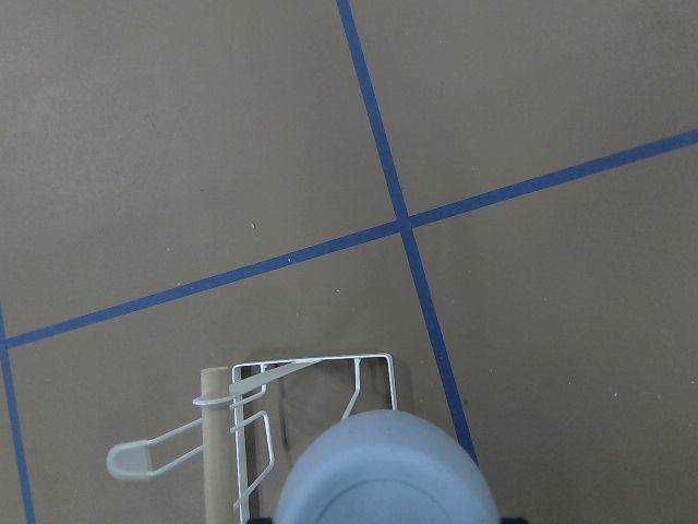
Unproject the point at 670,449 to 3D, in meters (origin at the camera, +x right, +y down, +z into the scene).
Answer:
(0.224, 0.129, 0.352)

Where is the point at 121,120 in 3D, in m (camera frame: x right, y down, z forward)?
(-0.213, -0.134, 0.473)

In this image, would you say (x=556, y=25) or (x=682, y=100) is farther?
(x=556, y=25)

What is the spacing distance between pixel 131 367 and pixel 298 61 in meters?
0.31

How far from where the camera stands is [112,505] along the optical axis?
17.72 inches

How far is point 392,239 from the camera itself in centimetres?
40.8

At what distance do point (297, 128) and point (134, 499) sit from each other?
0.35 meters

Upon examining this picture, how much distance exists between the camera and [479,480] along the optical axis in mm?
168

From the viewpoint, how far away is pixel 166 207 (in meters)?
0.46

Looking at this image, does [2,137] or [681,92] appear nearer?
[681,92]

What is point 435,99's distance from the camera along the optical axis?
40.6 cm

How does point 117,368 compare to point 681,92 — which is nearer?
point 681,92

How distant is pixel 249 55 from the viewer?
44.7 centimetres

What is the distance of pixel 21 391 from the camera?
1.576 ft

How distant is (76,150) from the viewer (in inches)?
19.00

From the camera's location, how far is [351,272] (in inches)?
16.26

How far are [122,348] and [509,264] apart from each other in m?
0.34

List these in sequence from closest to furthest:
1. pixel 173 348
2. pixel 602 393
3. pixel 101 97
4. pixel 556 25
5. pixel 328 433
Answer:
1. pixel 328 433
2. pixel 602 393
3. pixel 556 25
4. pixel 173 348
5. pixel 101 97

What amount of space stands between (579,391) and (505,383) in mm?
52

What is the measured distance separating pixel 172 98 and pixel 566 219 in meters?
0.35

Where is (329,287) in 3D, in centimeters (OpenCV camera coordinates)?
(-1.6, 1.9, 41.6)

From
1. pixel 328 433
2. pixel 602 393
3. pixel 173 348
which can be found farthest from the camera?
pixel 173 348

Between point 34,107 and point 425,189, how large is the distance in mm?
395
